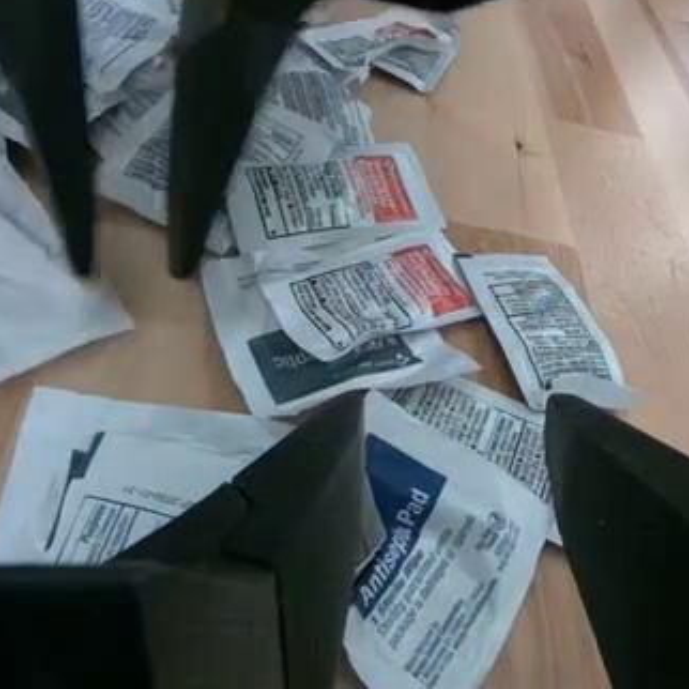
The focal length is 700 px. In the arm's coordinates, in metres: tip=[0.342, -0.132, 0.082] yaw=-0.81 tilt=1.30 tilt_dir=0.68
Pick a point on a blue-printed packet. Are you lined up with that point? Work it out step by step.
Blue-printed packet: at (424, 540)
Spot straight below the gripper: (402, 545)
Gap right in the picture ~ 0.005 m
Gap up in the picture ~ 0.002 m
Picture right, in the arm's axes = (cos(yaw), sin(yaw)) = (cos(-0.81), sin(-0.81)) = (0.689, -0.724)
Picture up, in the arm's axes = (-sin(yaw), cos(yaw)) = (0.724, 0.689)
Move = gap right * picture right + gap up * picture up = 0.005 * (0.689, -0.724) + 0.002 * (0.724, 0.689) = (0.005, -0.002) m
New position = tip + move = (0.342, -0.132) + (0.005, -0.002) = (0.347, -0.134) m
Length of the move = sqrt(0.005**2 + (-0.002)**2) = 0.005 m
Lined up (within 0.02 m)? 0.005 < 0.02, so yes
